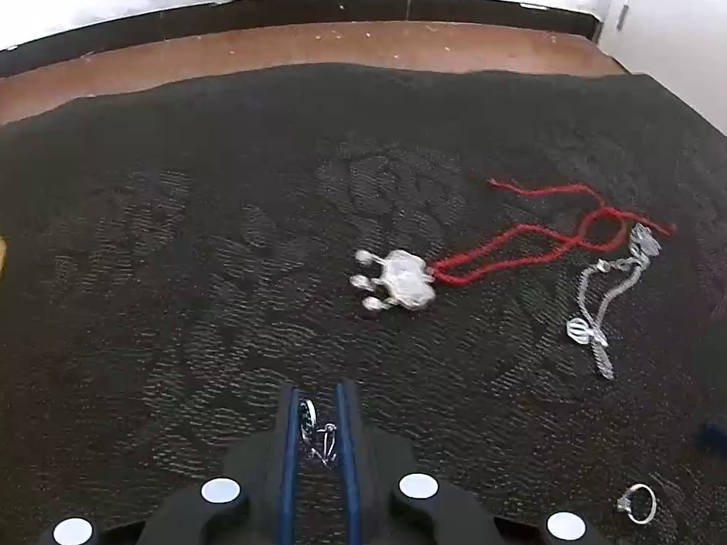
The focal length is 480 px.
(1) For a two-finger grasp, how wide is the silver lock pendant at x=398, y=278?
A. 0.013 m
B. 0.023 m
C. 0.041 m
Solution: C.
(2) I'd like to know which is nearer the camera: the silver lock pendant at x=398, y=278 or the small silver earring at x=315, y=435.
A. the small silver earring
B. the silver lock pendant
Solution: A.
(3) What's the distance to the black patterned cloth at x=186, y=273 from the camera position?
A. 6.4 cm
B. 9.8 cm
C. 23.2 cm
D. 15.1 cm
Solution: C.
